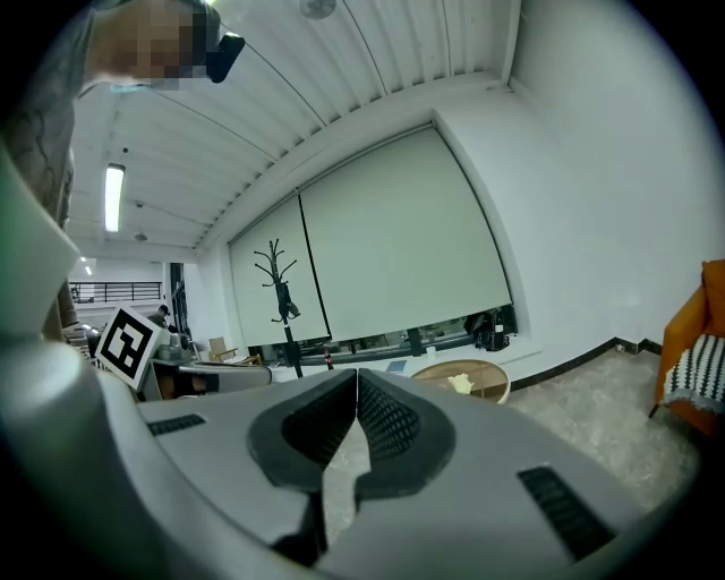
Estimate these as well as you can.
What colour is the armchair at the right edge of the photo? The armchair is orange.
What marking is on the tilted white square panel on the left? It has a black and white square marker pattern, like a blocky printed code.
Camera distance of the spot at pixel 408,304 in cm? 149.8
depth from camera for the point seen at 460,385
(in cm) 72.4
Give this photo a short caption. Gripper view of a bright office room
